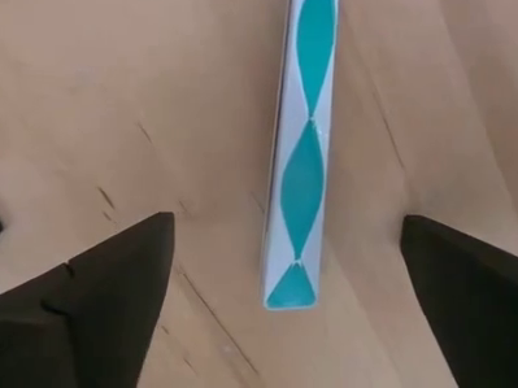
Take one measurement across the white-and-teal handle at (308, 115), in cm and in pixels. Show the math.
Real size ≈ 1.1 cm
Edge pixels: (280, 113), (330, 117)
Size in the image = sqrt((330 - 280)^2 + (117 - 113)^2) = 50 px
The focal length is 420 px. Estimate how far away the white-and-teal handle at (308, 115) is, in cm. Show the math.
Depth = focal length * real size / size in the image = 420 * 1.1 / 50 = 9.2 cm
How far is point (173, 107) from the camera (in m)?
0.104
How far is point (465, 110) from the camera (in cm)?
9.7
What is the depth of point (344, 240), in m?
0.111
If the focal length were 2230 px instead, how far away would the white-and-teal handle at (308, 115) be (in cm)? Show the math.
Depth = focal length * real size / size in the image = 2230 * 1.1 / 50 = 49.1 cm
